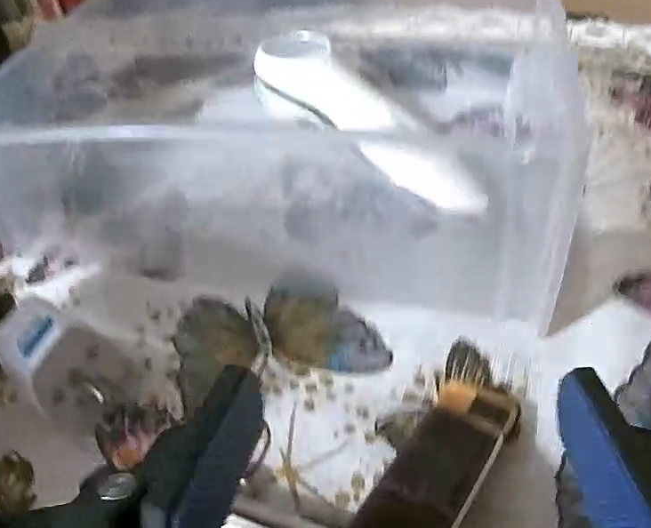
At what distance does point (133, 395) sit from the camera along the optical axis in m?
0.181

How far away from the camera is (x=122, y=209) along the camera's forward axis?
0.188 meters

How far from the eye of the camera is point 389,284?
0.582 ft

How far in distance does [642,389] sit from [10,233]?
0.268 m

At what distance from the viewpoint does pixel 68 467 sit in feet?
0.541

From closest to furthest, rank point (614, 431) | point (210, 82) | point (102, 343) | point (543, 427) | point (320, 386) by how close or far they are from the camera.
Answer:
1. point (614, 431)
2. point (543, 427)
3. point (320, 386)
4. point (102, 343)
5. point (210, 82)

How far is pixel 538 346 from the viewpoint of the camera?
0.543ft

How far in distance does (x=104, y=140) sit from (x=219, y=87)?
170mm

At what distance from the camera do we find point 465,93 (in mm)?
270

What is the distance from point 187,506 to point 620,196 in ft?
0.655

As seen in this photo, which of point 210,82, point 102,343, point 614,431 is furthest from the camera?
point 210,82

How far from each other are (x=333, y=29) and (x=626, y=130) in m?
0.191

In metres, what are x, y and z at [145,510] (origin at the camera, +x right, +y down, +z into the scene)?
(-0.027, 0.036, 0.071)

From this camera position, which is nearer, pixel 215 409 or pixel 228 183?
pixel 215 409

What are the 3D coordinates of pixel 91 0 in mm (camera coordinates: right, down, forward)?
(-144, -151, 277)

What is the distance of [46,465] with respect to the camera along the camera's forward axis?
16.6cm

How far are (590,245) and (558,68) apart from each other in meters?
0.074

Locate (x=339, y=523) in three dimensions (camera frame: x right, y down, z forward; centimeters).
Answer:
(0.2, 7.2, 14.1)

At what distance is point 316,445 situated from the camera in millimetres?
157

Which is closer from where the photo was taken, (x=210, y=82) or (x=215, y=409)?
(x=215, y=409)

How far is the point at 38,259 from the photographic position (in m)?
0.237

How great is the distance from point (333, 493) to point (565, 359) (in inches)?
3.25

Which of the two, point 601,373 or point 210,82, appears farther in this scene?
point 210,82
